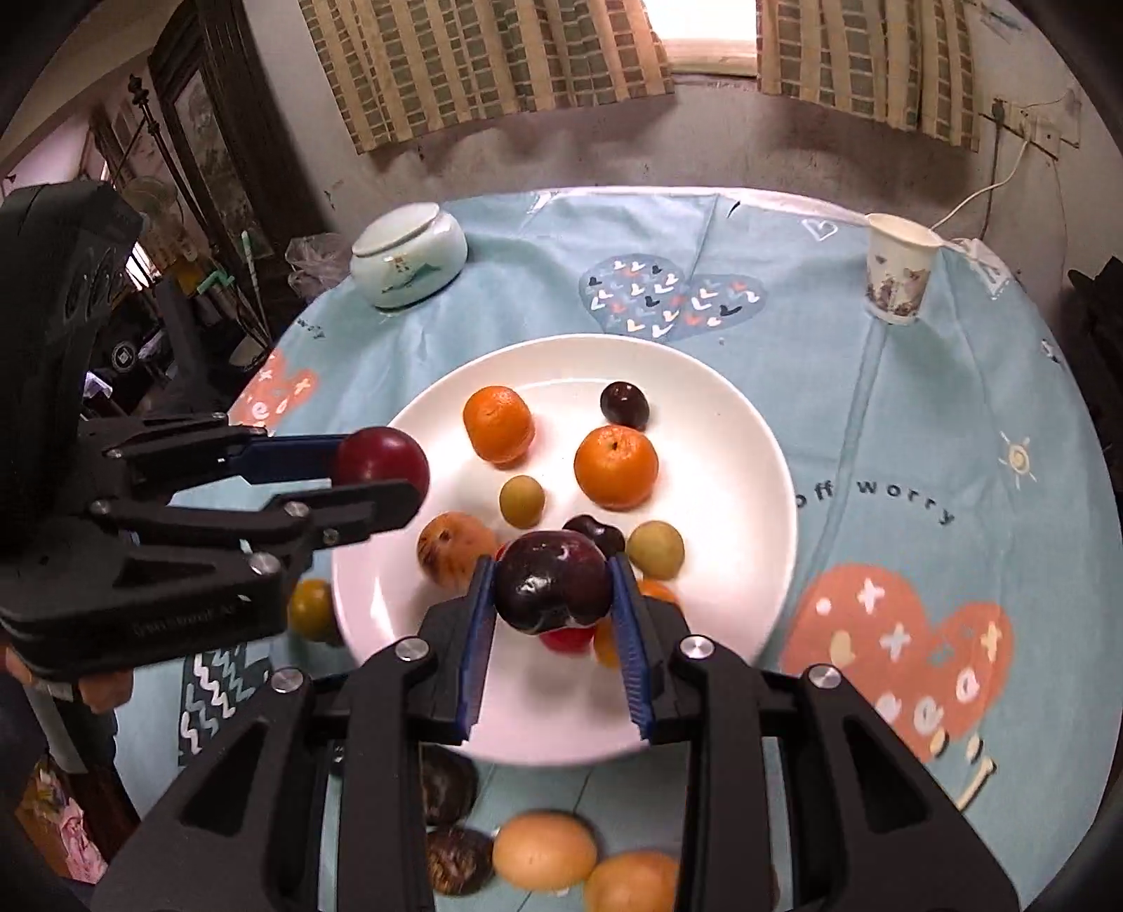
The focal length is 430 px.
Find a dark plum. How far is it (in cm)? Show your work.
Pixel: (552, 577)
Edge pixels: (543, 531), (559, 628)
Span in pixels = √((559 − 543)² + (628 − 531)²) = 98 px
True span ≈ 2.7 cm
Depth = focal length × true span / span in pixels = 430 × 2.7 / 98 = 11.8 cm
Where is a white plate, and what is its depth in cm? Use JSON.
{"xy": [723, 485], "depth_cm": 22.3}
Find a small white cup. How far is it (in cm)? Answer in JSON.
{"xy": [886, 286], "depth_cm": 25.7}
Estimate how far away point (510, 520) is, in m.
0.233
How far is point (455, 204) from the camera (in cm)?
60.5
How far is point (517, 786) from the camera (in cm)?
16.3
